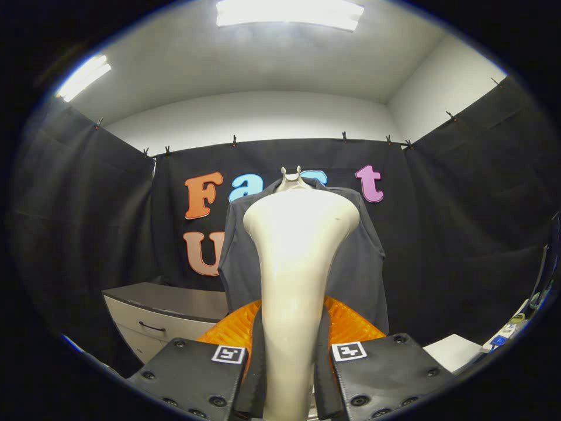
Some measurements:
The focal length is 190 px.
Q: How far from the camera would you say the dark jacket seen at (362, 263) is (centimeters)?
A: 43.6 cm.
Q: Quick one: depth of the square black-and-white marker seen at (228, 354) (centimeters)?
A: 5.6 cm.
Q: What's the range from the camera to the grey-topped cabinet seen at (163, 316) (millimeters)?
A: 399 mm.
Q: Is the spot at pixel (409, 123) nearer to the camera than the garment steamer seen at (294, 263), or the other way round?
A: The garment steamer seen at (294, 263).
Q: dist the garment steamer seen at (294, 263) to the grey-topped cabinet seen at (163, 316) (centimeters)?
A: 55.5 cm.
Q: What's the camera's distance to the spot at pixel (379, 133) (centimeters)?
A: 184.4 cm.
